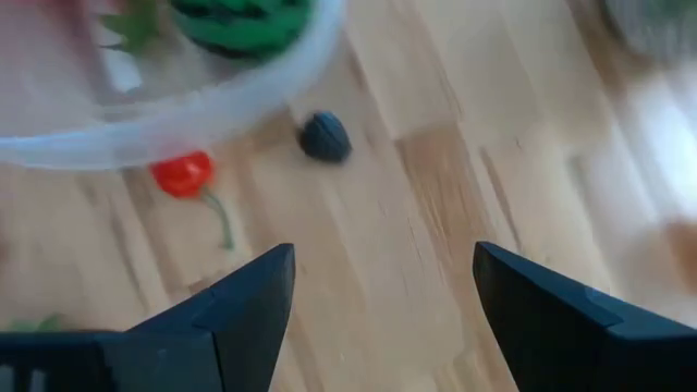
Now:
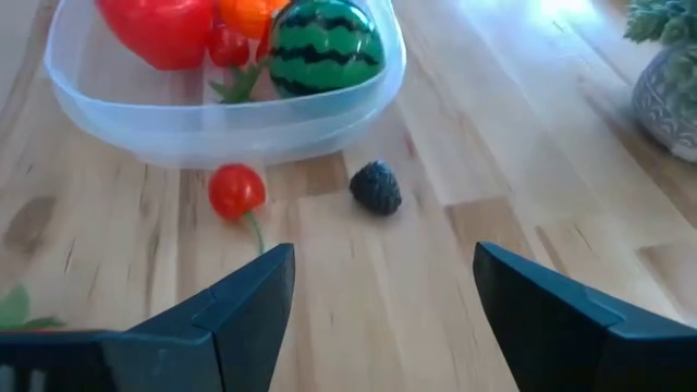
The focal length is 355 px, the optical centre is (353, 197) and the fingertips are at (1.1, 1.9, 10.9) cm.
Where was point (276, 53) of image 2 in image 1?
[183, 10]
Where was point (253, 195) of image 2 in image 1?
[202, 173]
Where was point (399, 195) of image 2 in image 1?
[348, 142]
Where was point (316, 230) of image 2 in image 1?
[272, 189]
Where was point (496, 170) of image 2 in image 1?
[445, 86]
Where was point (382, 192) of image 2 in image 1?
[331, 145]
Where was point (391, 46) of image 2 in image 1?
out of view
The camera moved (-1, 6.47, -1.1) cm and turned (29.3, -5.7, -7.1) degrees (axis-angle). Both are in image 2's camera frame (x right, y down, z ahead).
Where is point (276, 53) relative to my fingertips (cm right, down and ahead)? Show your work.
In image 1: (183, 10)
Lens distortion: small
With the camera's turn undone = (183, 10) rotated by (-29.3, 5.7, 7.1) degrees = (253, 195)
Shift in y = 195 - 53 = 142 px
Pixels from centre = 195 - 197 = -2 px
Depth = (focal length × move down - pixels from centre × move ahead) / shift = (355 × 6.47 - (-2) × (-1.1)) / 142 = (2296.85 - 2.2) / 142 = 2294.65 / 142 = 16.2 cm
Right of the camera = (x - centre x) × depth / focal length = (276 - 353) × 16.2 / 355 = -3.5 cm
Down from the camera = (y - centre y) × depth / focal length = (53 - 197) × 16.2 / 355 = -6.6 cm
From the fingertips = (right, down, depth) - fingertips = (-3.5, -6.6, 16.2) - (1.1, 1.9, 10.9) = (-4.6, -8.5, 5.3) cm
Between the fingers? no
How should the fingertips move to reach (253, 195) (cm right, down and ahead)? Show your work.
In image 1: (202, 173)
Lens distortion: small
With the camera's turn undone = (202, 173) rotated by (-29.3, 5.7, 7.1) degrees = (224, 344)
Shift in y = 344 - 195 = 149 px
Pixels from centre = 344 - 197 = 147 px
Depth = (focal length × move down - pixels from centre × move ahead) / shift = (355 × 6.47 - 147 × (-1.1)) / 149 = (2296.85 - (-161.7)) / 149 = 2458.55 / 149 = 16.5 cm
Right of the camera = (x - centre x) × depth / focal length = (253 - 353) × 16.5 / 355 = -4.6 cm
Down from the camera = (y - centre y) × depth / focal length = (195 - 197) × 16.5 / 355 = -0.1 cm
From the fingertips = (right, down, depth) - fingertips = (-4.6, -0.1, 16.5) - (1.1, 1.9, 10.9) = (-5.7, -2.0, 5.6) cm
Between the fingers? no
